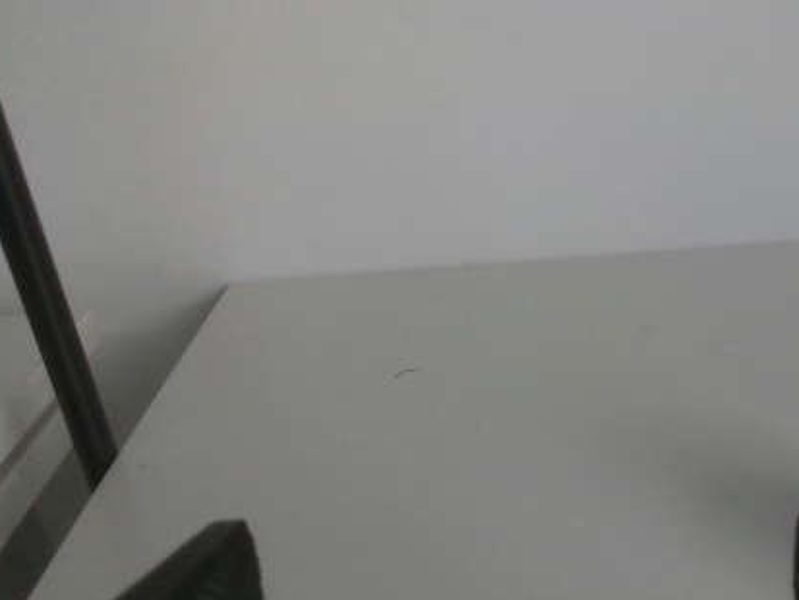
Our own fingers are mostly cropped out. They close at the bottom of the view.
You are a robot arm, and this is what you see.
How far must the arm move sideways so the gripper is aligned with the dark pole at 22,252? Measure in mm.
The left-right offset of the dark pole at 22,252 with respect to the end effector is 234 millimetres to the left.
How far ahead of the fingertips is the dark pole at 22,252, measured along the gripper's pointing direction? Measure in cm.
To be level with the dark pole at 22,252, the gripper must still advance 30.8 centimetres.
